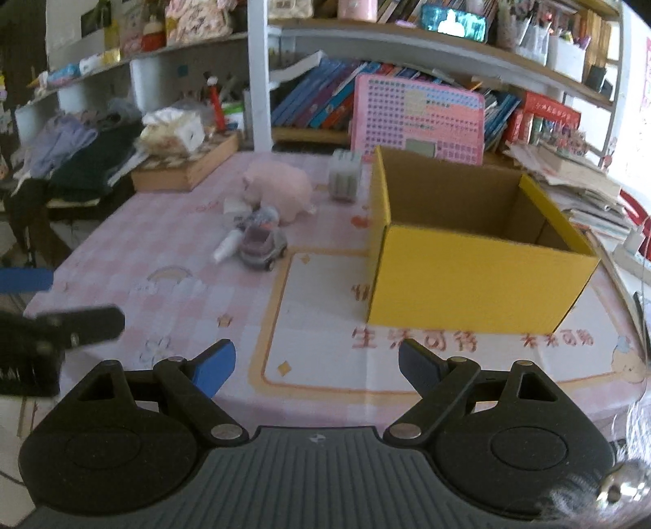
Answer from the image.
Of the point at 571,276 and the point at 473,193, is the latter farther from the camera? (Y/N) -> Y
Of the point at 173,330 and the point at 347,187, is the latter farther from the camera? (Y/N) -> Y
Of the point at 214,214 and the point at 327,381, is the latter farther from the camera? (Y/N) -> N
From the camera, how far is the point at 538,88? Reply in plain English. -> The point at 538,88 sits about 64.1 cm away.
